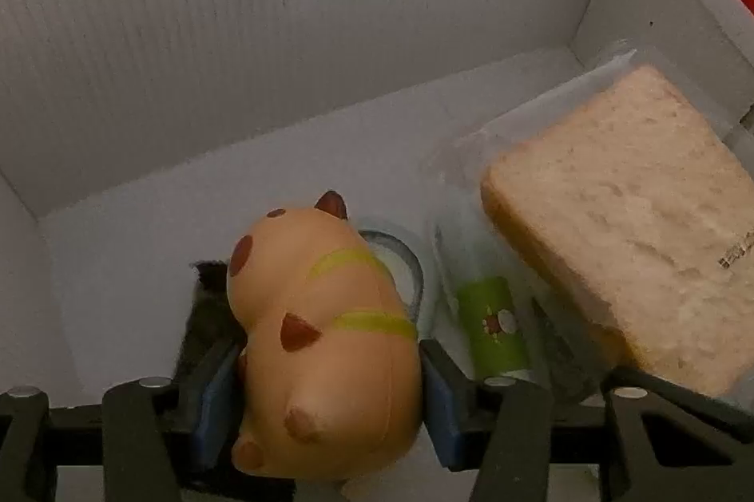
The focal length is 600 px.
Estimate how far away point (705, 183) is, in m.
0.155
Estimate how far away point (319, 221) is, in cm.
15.0
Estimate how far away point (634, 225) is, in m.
0.157
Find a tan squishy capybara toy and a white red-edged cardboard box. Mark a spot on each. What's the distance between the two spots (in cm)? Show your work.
Tan squishy capybara toy: pixel (330, 365), depth ~ 11.8 cm
White red-edged cardboard box: pixel (90, 135), depth ~ 20.1 cm
Gap across the image ~ 10.2 cm
Depth gap = 20.1 - 11.8 = 8.3 cm
Total distance = sqrt(gap across the image**2 + depth gap**2) = sqrt(10.2**2 + 8.3**2) = 13.2 cm
